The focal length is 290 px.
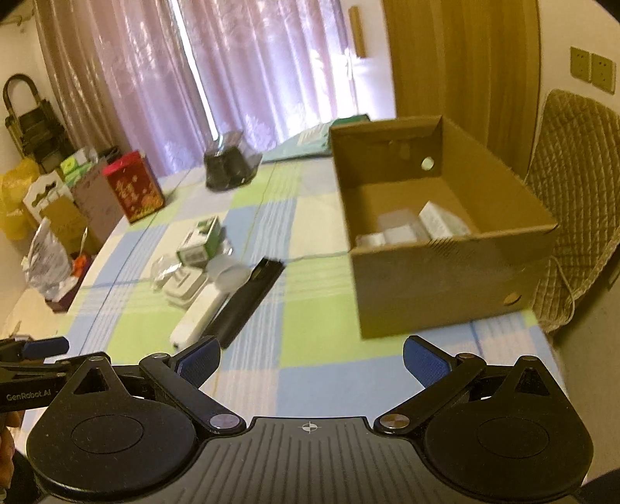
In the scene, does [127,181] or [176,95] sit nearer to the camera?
[127,181]

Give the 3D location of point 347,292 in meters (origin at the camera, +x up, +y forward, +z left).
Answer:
(-0.030, 0.364, -0.047)

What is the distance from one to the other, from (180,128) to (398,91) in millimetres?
1309

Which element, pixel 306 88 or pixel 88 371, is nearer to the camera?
pixel 88 371

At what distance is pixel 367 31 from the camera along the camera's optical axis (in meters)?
0.696

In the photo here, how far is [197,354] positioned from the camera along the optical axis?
100mm

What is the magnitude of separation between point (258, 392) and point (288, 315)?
105 millimetres

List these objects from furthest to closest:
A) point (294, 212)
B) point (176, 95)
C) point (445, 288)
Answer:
point (176, 95) > point (294, 212) > point (445, 288)

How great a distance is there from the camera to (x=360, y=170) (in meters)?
0.509

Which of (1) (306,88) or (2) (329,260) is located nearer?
(2) (329,260)

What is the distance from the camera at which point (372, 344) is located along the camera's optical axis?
0.994ft

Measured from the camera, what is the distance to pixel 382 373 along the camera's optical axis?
27.7cm

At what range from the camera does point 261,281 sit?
15.58 inches

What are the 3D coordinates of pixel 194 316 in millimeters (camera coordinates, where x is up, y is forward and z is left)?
(-64, 359, 154)

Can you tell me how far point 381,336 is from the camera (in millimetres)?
306

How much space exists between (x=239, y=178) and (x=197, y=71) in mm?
1118

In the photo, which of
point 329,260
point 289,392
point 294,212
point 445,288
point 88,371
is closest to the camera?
point 88,371

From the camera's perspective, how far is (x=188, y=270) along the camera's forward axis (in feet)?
1.338

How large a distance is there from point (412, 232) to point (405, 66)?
1.707ft

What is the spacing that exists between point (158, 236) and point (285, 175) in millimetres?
308

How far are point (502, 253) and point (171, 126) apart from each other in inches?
68.26

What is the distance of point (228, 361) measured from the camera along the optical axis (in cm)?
32.0

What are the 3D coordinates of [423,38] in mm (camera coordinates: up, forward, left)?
(572, 514, -283)
